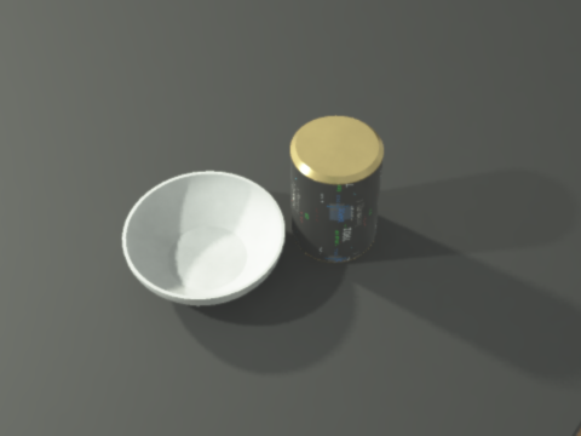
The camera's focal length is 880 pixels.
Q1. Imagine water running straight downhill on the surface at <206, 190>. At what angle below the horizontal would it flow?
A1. about 55 deg

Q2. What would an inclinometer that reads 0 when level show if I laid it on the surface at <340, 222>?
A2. about 90 deg

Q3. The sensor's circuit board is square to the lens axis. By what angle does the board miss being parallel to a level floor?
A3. about 39 deg

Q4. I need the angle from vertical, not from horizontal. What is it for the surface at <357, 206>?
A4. about 0 deg

